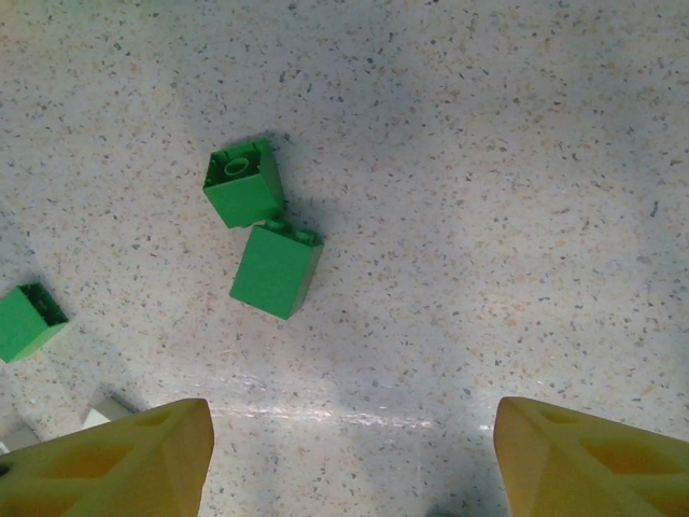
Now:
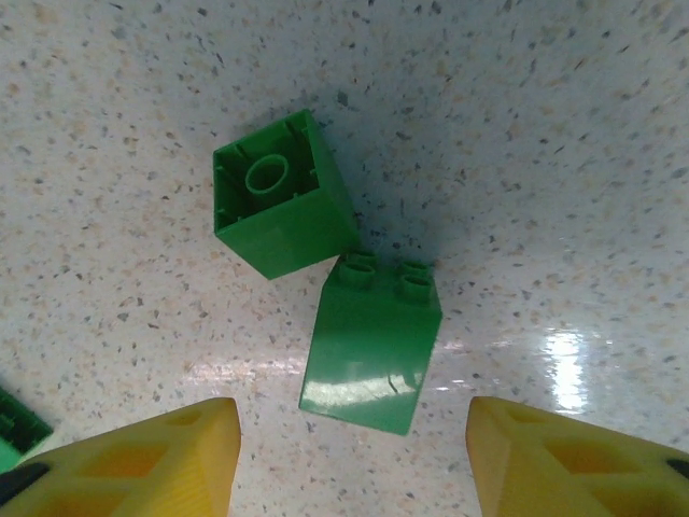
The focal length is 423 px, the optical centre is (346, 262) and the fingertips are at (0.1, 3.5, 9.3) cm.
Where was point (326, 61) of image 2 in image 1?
[281, 116]
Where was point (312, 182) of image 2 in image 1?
[257, 171]
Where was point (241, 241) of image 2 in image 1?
[215, 197]
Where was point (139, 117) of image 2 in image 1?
[174, 130]
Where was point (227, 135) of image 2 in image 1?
[221, 146]
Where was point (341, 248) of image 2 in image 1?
[271, 213]
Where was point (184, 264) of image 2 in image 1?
[181, 218]
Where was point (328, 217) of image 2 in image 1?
[263, 190]
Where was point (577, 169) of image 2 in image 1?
[407, 192]
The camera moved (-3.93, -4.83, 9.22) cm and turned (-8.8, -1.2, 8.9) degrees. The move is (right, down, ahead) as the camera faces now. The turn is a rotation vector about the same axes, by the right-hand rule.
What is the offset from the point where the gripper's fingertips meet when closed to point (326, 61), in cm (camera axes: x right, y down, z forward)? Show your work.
Same point in image 1: (281, 116)
Lens distortion: small
With the camera's turn undone = (281, 116) rotated by (8.8, 1.2, -8.9) degrees = (258, 52)
Disparity in x = 258 − 326 = -68 px
Pixels from centre = 258 − 346 = -88 px
Depth = (focal length × move right − pixels from centre × move ahead) / disparity = (423 × (-3.93) − (-88) × 9.22) / (-68) = (-1662.39 − (-811.36)) / (-68) = -851.03 / (-68) = 12.5 cm
Right of the camera = (x − centre x) × depth / focal length = (326 − 346) × 12.5 / 423 = -0.6 cm
Down from the camera = (y − centre y) × depth / focal length = (61 − 262) × 12.5 / 423 = -5.9 cm
From the fingertips = (right, down, depth) − fingertips = (-0.6, -5.9, 12.5) − (0.1, 3.5, 9.3) = (-0.7, -9.4, 3.2) cm
Between the fingers? no
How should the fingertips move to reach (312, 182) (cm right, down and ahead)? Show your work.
Same point in image 1: (257, 171)
Lens distortion: small
With the camera's turn undone = (257, 171) rotated by (8.8, 1.2, -8.9) degrees = (244, 116)
Disparity in x = 244 − 312 = -68 px
Pixels from centre = 244 − 346 = -102 px
Depth = (focal length × move right − pixels from centre × move ahead) / disparity = (423 × (-3.93) − (-102) × 9.22) / (-68) = (-1662.39 − (-940.44)) / (-68) = -721.95 / (-68) = 10.6 cm
Right of the camera = (x − centre x) × depth / focal length = (312 − 346) × 10.6 / 423 = -0.9 cm
Down from the camera = (y − centre y) × depth / focal length = (182 − 262) × 10.6 / 423 = -2.0 cm
From the fingertips = (right, down, depth) − fingertips = (-0.9, -2.0, 10.6) − (0.1, 3.5, 9.3) = (-1.0, -5.5, 1.3) cm
Between the fingers? no
